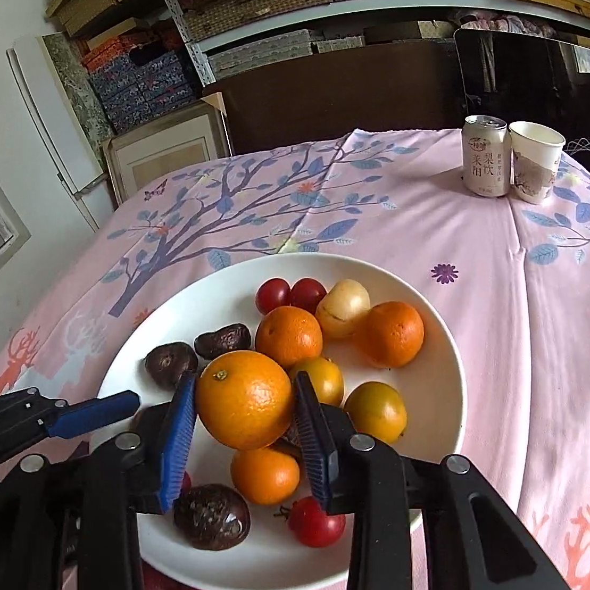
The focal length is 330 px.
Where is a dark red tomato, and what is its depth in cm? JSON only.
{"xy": [316, 529], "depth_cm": 12.7}
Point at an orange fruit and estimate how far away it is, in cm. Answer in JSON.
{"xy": [242, 397], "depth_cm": 10.9}
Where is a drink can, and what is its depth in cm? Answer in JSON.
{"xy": [488, 152], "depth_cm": 26.4}
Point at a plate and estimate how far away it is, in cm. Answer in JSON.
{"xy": [269, 565], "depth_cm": 13.1}
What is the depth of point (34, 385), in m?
0.329
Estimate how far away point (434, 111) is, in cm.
81.4
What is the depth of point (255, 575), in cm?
12.3
